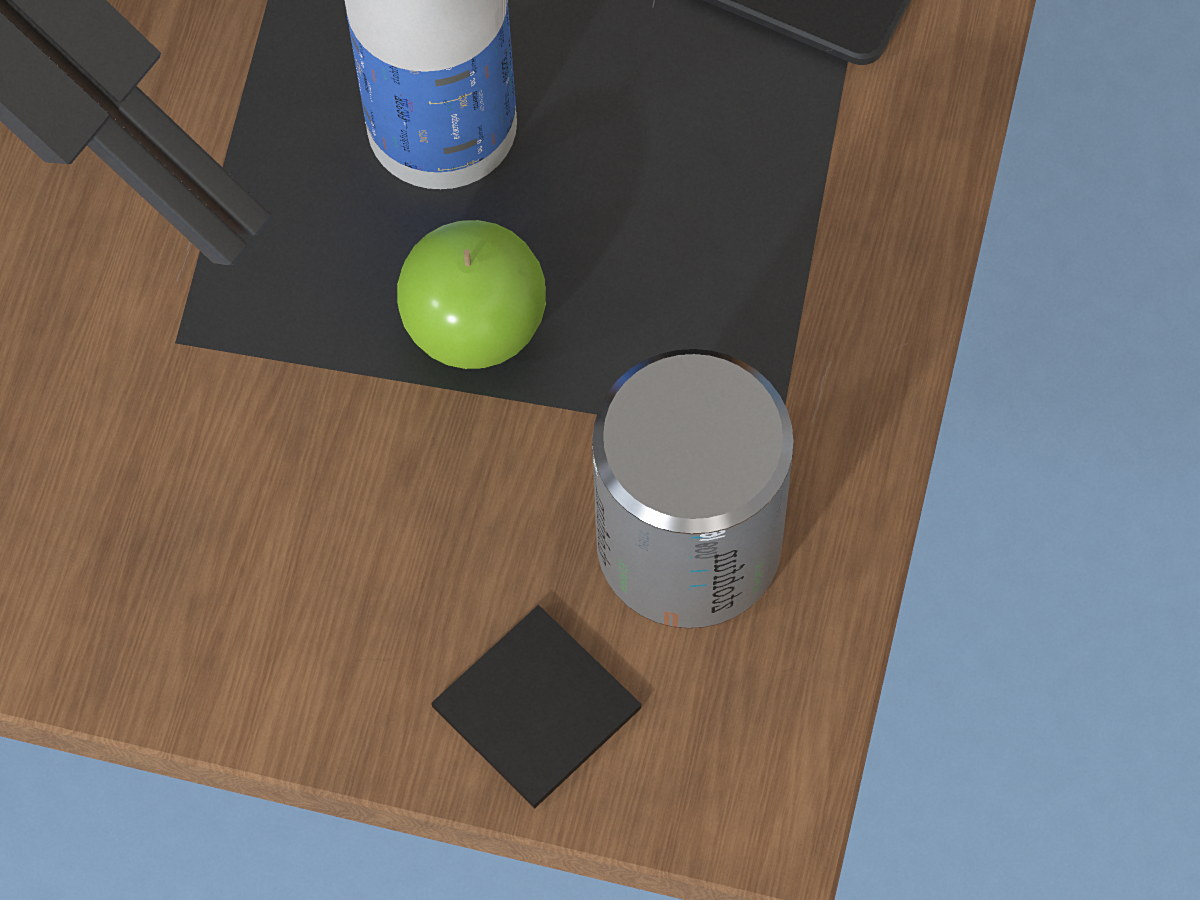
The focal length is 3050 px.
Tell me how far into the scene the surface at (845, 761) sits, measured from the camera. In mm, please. 1186
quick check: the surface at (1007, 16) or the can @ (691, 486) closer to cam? can @ (691, 486)
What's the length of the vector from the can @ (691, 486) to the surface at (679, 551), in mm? 29
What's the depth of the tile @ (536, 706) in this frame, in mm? 1191
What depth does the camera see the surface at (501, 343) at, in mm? 1218
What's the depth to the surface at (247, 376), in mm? 1254
